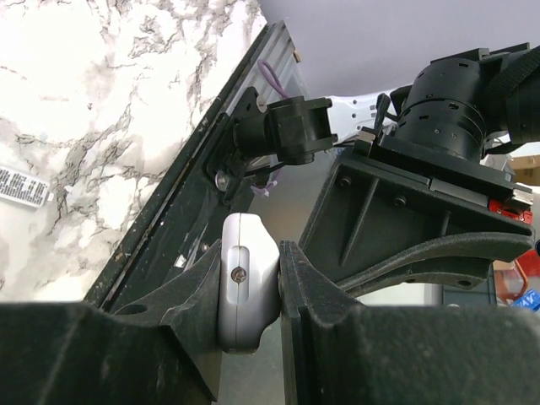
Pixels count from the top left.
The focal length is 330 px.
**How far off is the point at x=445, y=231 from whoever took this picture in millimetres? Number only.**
162

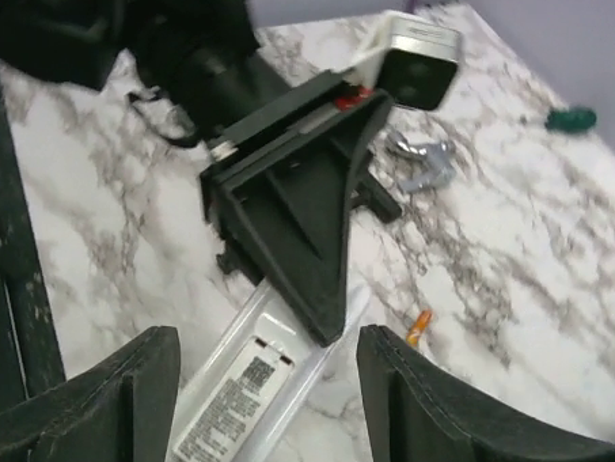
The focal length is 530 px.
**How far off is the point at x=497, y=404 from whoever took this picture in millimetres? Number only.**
88

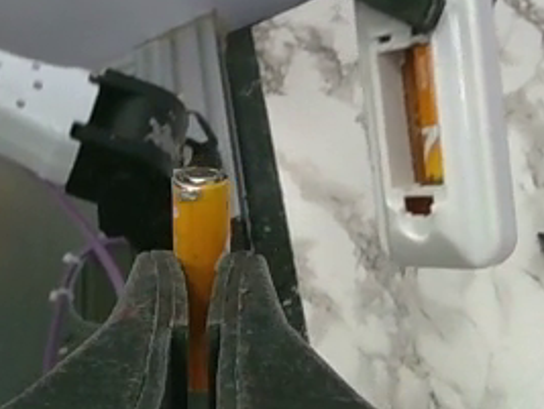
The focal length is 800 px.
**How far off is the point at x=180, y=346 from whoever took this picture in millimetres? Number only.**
99

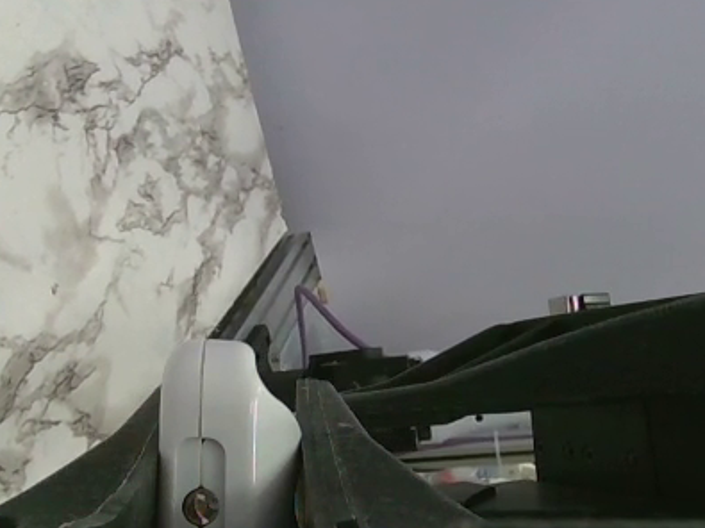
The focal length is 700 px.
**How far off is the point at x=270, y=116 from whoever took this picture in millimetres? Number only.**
750

